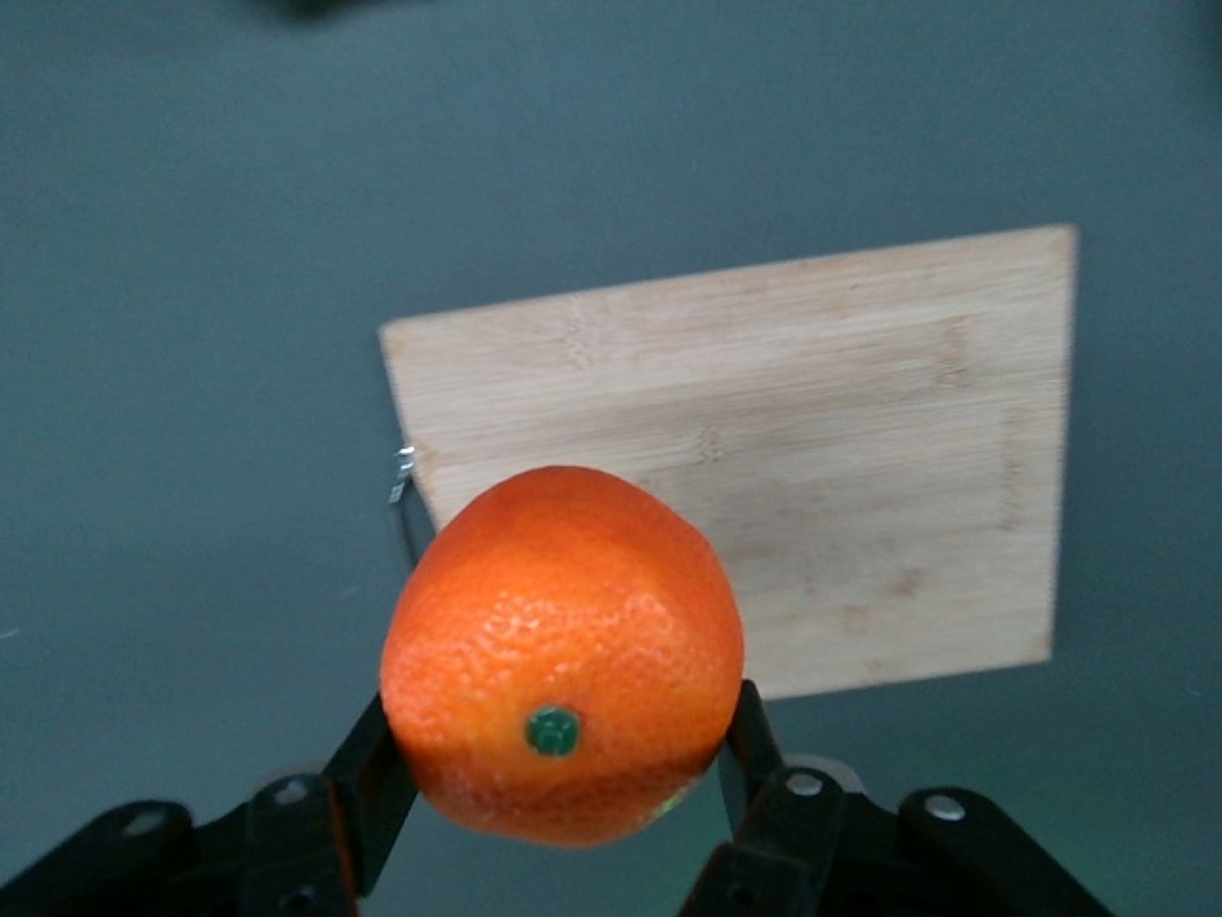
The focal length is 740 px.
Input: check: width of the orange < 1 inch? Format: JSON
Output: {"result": false}
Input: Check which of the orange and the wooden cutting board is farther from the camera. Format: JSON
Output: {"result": "wooden cutting board"}
